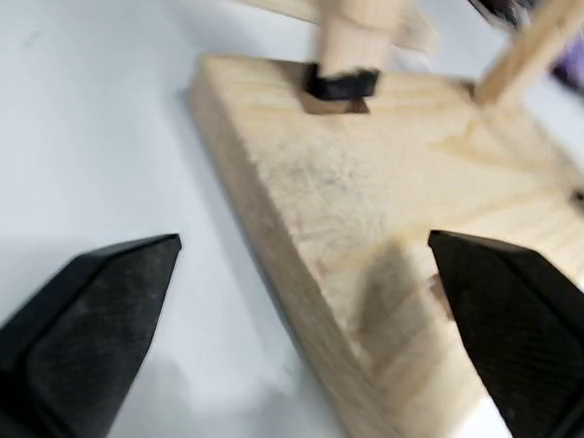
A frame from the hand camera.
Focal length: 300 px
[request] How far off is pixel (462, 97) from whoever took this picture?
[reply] Roughly 18.2 centimeters.
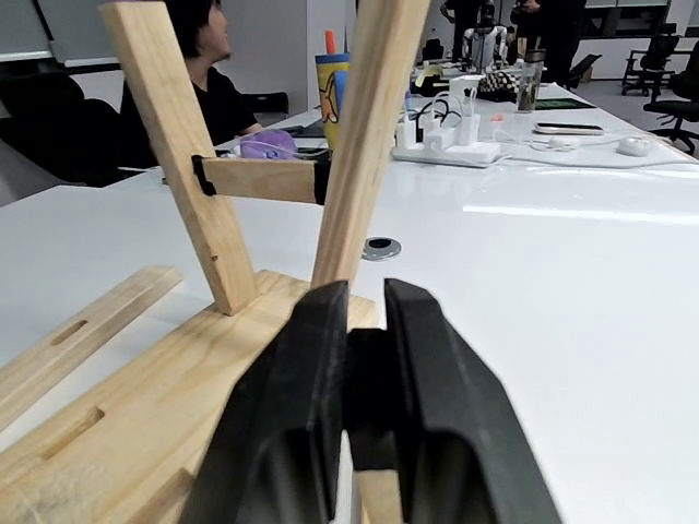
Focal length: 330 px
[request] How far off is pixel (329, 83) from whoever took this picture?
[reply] Roughly 58.7 centimeters.
